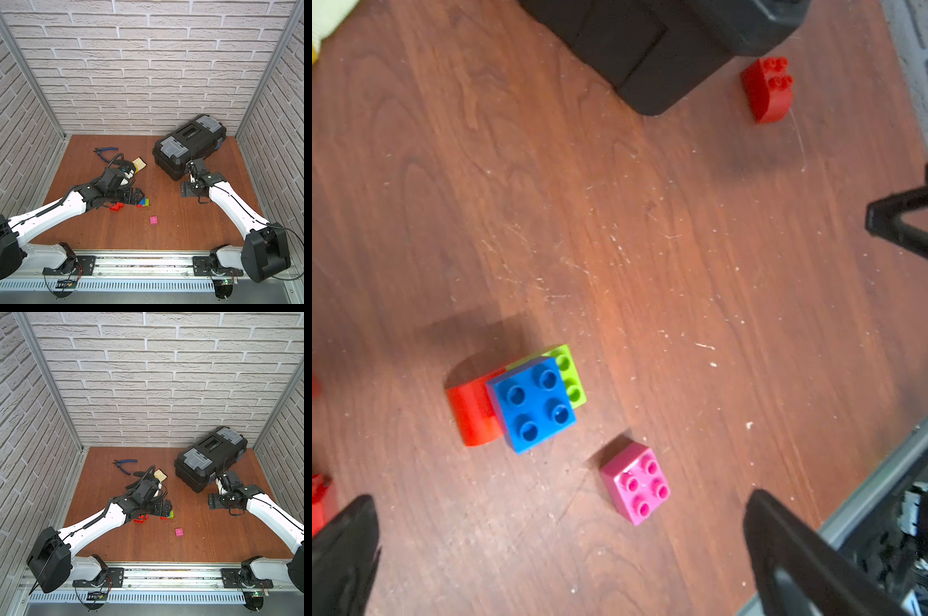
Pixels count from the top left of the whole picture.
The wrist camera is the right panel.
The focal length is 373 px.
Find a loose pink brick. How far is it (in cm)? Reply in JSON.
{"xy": [637, 487], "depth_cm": 22.6}
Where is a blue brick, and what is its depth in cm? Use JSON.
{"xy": [529, 401], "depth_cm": 16.9}
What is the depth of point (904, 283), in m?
0.416
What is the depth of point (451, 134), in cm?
23.0
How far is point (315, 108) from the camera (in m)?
0.201
